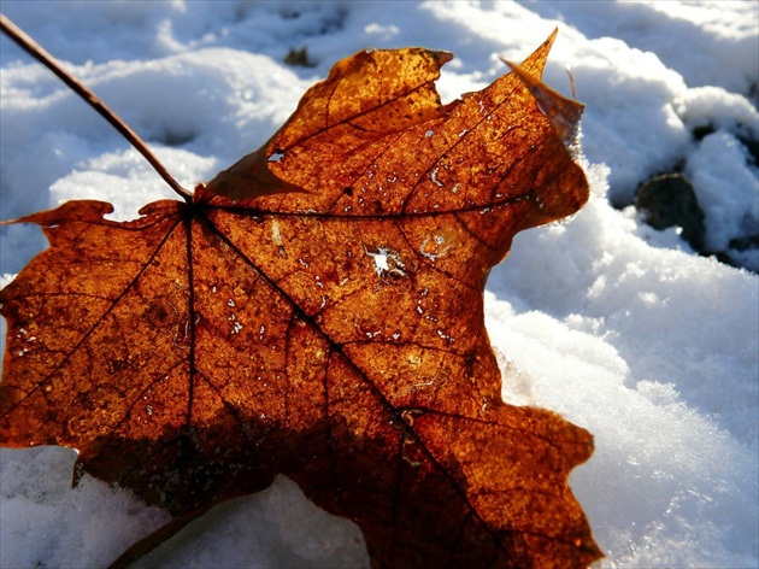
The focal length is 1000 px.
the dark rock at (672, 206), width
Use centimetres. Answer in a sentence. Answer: To grasp the dark rock at (672, 206), the gripper must open about 2.3 centimeters.
